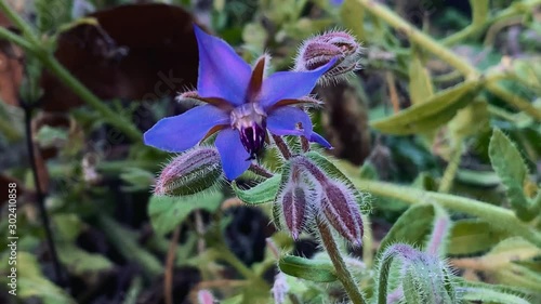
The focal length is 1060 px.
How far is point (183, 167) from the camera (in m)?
0.140
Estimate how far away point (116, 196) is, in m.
0.267
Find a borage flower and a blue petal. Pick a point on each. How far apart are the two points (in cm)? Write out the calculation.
Borage flower: at (239, 106), depth ≈ 13.3 cm
Blue petal: at (185, 128), depth ≈ 12.9 cm
Difference in the image plane ≈ 0.7 cm
Depth difference = 13.3 - 12.9 = 0.4 cm
Total distance = sqrt(difference in the image plane^2 + depth difference^2) = sqrt(0.7^2 + 0.4^2) = 0.8 cm
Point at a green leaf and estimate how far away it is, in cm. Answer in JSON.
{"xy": [430, 111], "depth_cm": 20.1}
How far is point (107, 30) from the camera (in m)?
0.232
